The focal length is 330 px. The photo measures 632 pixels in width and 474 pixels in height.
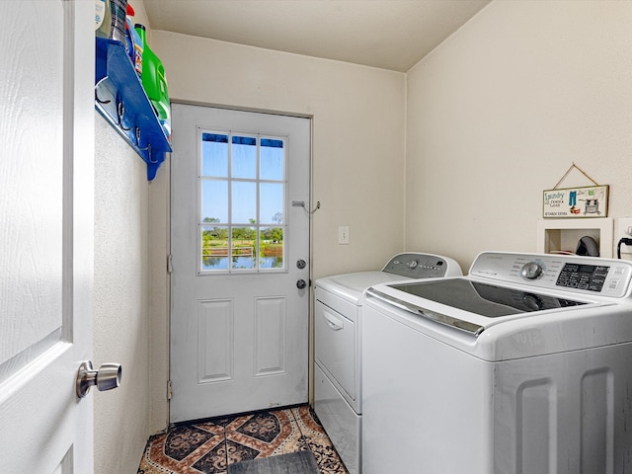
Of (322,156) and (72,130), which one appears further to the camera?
(322,156)

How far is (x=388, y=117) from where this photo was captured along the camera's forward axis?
2387 millimetres

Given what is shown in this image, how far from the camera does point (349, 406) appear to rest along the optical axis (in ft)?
5.23

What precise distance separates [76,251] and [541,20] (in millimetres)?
1890

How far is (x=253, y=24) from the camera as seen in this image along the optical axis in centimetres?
186

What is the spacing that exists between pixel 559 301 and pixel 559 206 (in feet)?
1.73

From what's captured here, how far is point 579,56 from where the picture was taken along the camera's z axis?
128 centimetres

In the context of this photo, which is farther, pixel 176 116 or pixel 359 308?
pixel 176 116

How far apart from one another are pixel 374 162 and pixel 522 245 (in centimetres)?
115

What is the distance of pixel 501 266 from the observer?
1.41 meters

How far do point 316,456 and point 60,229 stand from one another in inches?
69.4

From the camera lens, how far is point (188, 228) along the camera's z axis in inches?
79.6

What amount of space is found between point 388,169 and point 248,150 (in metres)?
1.00

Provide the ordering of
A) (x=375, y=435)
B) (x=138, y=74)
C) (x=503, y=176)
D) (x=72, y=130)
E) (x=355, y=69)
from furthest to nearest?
(x=355, y=69)
(x=503, y=176)
(x=375, y=435)
(x=138, y=74)
(x=72, y=130)

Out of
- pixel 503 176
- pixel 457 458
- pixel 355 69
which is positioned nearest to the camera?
pixel 457 458

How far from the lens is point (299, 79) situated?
2184 mm

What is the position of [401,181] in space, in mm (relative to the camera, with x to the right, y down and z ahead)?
(630, -412, 2424)

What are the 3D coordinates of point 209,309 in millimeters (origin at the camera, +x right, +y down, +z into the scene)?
(-670, 458, 2074)

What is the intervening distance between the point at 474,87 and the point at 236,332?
201 cm

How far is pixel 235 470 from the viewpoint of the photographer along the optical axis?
1650mm

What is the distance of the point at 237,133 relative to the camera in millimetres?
2113

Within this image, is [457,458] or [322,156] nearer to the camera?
[457,458]

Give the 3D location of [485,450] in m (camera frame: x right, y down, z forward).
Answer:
(0.40, 0.51, 0.78)
